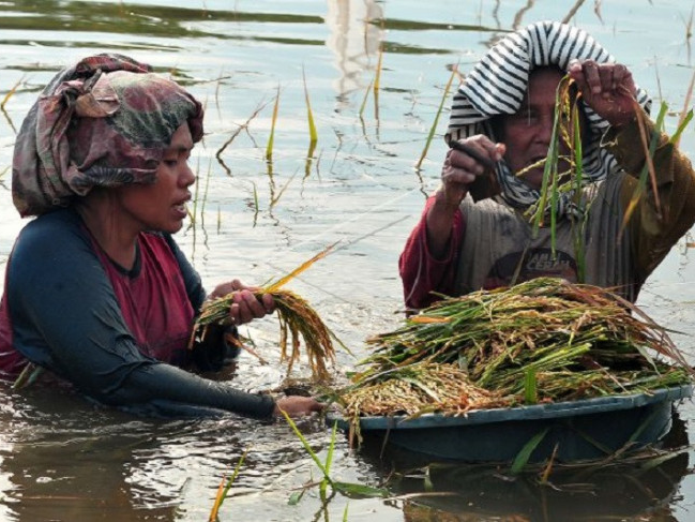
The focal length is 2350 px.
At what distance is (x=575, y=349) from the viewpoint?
22.3 ft

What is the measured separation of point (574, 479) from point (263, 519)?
40.2 inches

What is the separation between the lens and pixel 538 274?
8.28 m

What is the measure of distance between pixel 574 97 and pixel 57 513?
245 cm

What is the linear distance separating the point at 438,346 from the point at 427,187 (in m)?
5.99

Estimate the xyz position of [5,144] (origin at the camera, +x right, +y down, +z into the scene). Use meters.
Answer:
(-2.01, -0.69, 13.89)

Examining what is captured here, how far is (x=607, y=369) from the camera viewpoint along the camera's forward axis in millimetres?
6865

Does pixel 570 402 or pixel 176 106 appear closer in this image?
pixel 570 402

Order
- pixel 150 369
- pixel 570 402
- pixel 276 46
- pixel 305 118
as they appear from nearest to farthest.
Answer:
pixel 570 402, pixel 150 369, pixel 305 118, pixel 276 46

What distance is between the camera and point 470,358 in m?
7.12

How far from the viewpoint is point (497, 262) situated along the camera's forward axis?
838cm

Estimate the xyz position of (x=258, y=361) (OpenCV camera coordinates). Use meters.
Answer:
(-0.36, 0.40, 9.44)

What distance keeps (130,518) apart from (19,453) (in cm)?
94

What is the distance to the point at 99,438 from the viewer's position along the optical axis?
7.72 meters

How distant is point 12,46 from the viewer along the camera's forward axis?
17637 mm

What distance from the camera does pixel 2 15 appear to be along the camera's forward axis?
64.1ft

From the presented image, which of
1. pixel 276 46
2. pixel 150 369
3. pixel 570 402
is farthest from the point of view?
pixel 276 46

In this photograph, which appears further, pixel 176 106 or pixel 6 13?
pixel 6 13

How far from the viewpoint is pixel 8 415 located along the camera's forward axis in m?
8.03

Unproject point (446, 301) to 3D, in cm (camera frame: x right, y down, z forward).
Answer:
(32, 13, 753)

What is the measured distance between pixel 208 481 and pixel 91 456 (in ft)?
1.78

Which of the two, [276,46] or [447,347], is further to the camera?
[276,46]

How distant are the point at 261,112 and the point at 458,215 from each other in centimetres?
720
